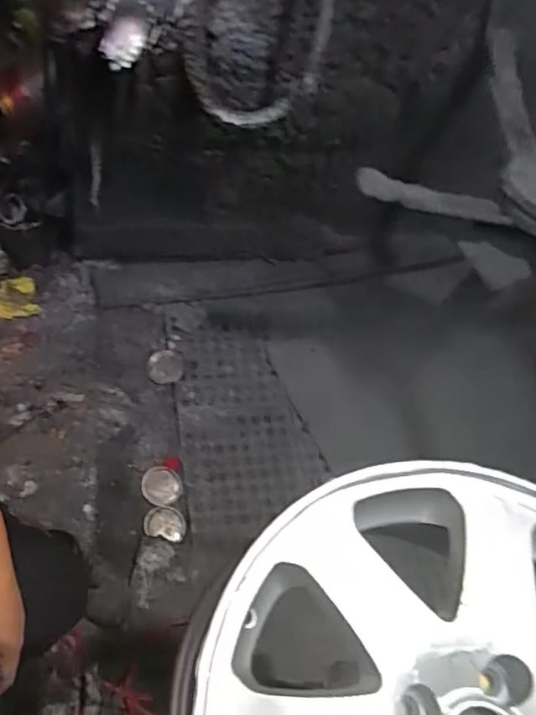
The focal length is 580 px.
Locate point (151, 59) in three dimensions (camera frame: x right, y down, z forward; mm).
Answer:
(-210, -502, 971)

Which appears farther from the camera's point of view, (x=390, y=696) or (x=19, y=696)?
(x=19, y=696)

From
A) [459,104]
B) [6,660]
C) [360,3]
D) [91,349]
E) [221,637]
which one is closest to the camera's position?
[221,637]

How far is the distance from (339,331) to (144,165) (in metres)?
0.72

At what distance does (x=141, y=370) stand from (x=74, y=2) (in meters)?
0.96

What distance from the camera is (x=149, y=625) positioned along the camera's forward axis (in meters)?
1.31

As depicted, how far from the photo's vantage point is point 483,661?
465mm

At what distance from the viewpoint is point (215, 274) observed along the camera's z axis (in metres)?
1.77

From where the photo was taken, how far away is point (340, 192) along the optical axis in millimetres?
1521

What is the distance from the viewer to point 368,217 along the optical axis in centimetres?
168.1

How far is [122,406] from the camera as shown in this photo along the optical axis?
1.50 m

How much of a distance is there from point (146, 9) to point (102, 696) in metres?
1.32

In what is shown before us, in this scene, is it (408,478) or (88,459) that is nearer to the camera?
(408,478)

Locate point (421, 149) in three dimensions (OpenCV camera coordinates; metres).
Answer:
(0.319, -0.470, 1.435)

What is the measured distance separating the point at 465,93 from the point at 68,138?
2.709 feet

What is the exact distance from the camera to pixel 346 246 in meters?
1.82

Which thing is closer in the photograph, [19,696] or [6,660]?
[6,660]

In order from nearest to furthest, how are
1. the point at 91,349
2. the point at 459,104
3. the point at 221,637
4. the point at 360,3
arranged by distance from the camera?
the point at 221,637 < the point at 360,3 < the point at 459,104 < the point at 91,349

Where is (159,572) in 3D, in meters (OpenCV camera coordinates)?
(-0.271, 0.514, 1.331)

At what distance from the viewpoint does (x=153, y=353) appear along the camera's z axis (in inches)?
62.39

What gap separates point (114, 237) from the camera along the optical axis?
1.60 meters

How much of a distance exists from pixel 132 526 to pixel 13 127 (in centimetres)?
97.7

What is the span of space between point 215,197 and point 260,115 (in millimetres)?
383
